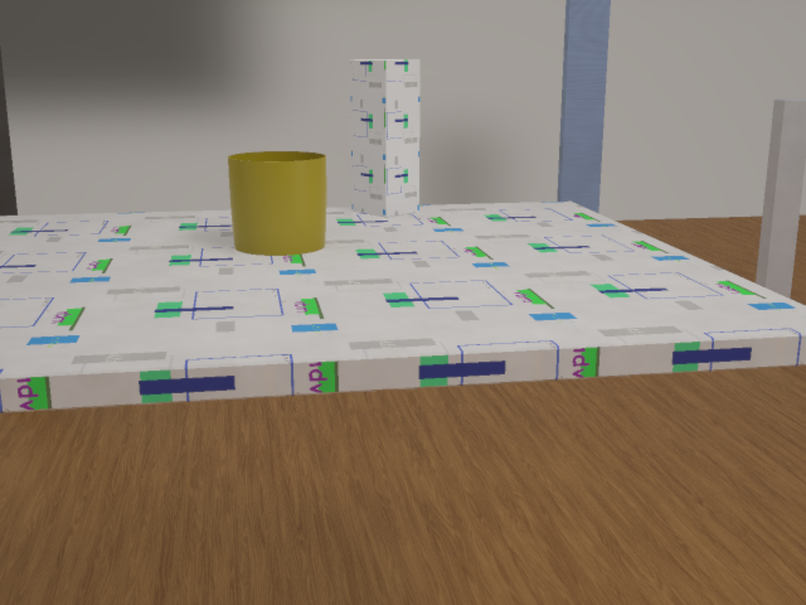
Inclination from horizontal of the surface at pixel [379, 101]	90°
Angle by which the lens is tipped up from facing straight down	75°
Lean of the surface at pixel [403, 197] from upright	0°
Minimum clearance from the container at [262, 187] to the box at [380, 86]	187 mm
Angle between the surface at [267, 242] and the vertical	4°
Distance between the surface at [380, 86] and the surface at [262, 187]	322 mm
